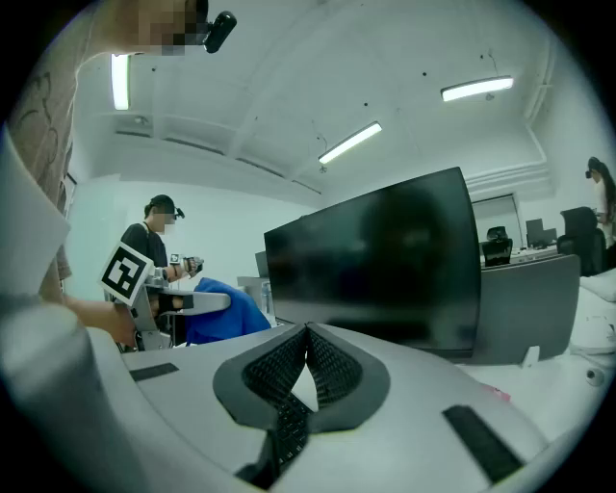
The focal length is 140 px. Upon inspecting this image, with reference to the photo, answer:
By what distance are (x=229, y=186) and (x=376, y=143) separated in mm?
3034

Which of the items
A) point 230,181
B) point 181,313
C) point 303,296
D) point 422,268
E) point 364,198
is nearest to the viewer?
point 181,313

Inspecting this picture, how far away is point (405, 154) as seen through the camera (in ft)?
8.073

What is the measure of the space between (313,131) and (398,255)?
298.0 cm

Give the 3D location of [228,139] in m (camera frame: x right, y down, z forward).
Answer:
(-1.515, -2.094, 2.175)

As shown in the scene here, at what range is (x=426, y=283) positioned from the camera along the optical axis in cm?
22.1

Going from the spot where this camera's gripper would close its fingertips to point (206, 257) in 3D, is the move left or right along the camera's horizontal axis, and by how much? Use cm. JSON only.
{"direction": "left", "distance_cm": 148.8}

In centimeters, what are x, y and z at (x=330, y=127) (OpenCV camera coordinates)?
(40.7, -221.6, 218.5)

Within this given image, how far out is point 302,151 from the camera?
9.107 feet

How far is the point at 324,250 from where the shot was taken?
0.373 meters

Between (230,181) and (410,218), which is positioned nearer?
(410,218)

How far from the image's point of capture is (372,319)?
29.3 cm

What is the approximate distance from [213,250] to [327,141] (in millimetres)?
2897

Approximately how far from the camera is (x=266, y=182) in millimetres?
2961

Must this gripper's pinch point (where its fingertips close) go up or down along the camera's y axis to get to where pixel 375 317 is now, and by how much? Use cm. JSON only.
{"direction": "down", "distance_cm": 9.8}

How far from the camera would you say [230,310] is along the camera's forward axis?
216 millimetres

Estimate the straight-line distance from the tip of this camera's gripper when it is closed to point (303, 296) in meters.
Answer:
0.340

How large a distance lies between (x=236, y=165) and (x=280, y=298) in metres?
3.037

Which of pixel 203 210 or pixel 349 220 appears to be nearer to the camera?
pixel 349 220

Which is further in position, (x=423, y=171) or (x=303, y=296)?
(x=423, y=171)

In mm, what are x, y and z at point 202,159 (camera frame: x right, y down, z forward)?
(-1925, -1638, 2059)

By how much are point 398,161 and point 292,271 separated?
3539 millimetres

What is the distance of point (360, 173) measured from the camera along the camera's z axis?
3.267m

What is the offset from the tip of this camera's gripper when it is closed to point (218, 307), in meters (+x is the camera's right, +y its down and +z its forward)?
(-0.132, 0.038, 0.091)

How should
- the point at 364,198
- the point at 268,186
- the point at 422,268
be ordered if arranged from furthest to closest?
the point at 268,186
the point at 364,198
the point at 422,268

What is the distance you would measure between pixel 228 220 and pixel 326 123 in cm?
240.2

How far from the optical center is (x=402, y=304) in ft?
0.823
